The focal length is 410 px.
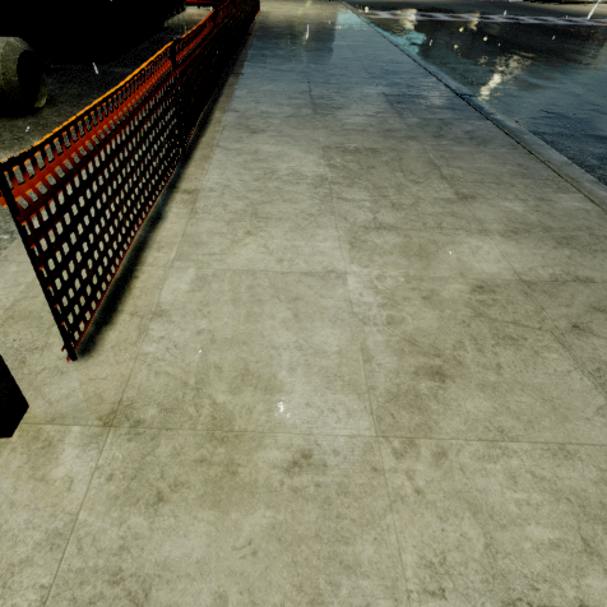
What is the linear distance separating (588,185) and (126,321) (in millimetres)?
4568

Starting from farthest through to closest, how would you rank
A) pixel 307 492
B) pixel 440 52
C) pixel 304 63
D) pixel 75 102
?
pixel 440 52
pixel 304 63
pixel 75 102
pixel 307 492

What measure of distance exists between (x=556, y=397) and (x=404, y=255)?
1.34m

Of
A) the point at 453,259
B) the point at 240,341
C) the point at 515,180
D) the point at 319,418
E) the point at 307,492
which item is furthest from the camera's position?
the point at 515,180

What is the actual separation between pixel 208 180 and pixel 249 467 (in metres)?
2.92

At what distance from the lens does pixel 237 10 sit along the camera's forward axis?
8537 mm

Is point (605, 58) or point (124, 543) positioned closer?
point (124, 543)

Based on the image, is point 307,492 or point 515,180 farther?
point 515,180

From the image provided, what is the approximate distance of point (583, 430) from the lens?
84.1 inches

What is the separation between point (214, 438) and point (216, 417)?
105mm

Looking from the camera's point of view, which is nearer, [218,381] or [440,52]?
[218,381]

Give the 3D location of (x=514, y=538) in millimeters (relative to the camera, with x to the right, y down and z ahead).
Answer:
(809, 903, 1736)

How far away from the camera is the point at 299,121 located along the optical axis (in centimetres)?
542

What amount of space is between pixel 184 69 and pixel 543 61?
11.3 metres

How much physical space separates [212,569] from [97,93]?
740 cm

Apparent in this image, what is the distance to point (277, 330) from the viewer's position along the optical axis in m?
2.46

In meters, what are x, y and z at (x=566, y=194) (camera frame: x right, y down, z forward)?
(2.58, -1.09, 4.16)

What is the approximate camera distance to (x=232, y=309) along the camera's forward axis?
8.41ft

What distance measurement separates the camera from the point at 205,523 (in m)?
1.65

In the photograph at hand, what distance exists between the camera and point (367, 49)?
396 inches

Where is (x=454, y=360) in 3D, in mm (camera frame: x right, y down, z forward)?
(839, 307, 2402)

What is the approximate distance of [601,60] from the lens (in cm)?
1165

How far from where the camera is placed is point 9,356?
7.04ft
